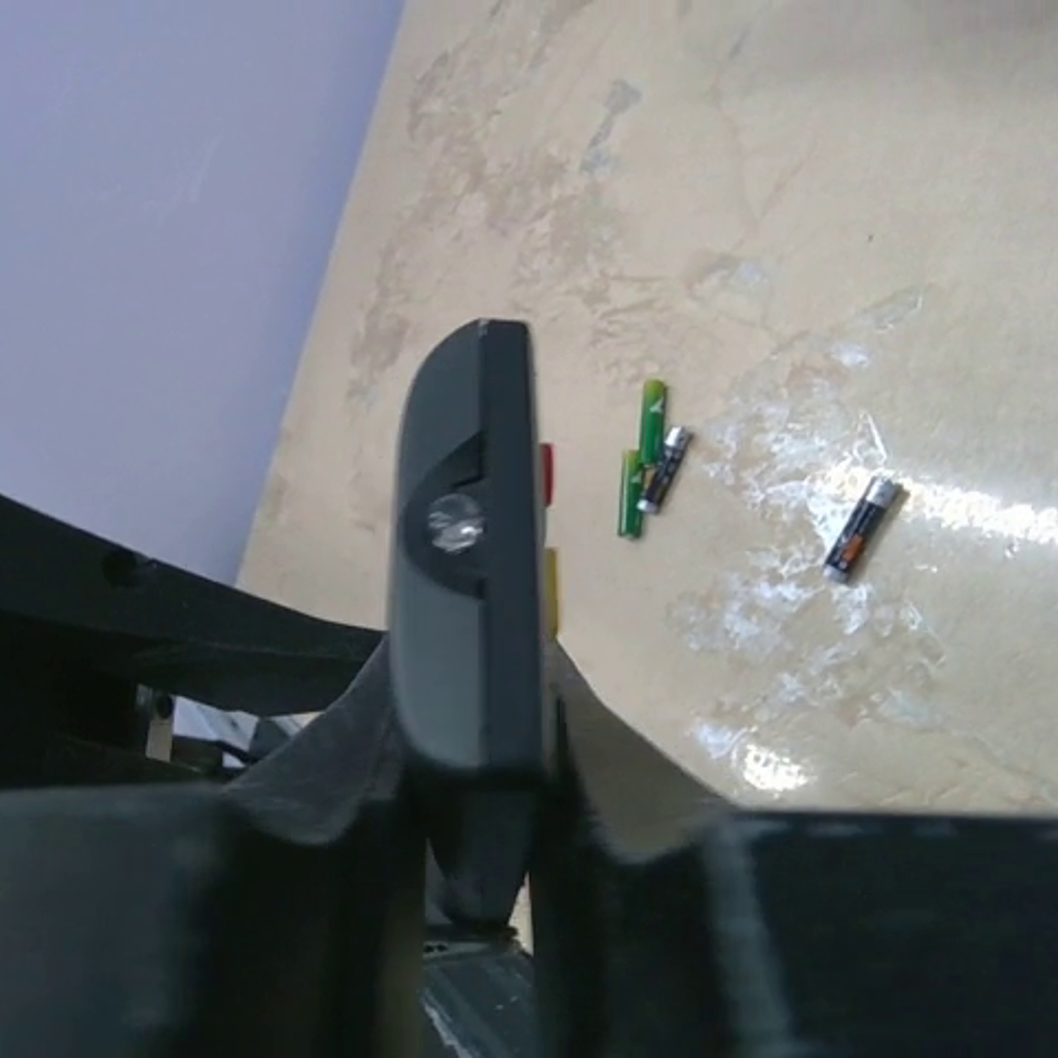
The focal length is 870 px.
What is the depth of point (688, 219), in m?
0.440
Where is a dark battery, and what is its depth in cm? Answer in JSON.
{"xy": [869, 512], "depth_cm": 32.4}
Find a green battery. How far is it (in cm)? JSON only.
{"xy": [629, 516], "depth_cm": 42.6}
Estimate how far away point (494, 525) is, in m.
0.080
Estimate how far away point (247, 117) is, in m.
0.752
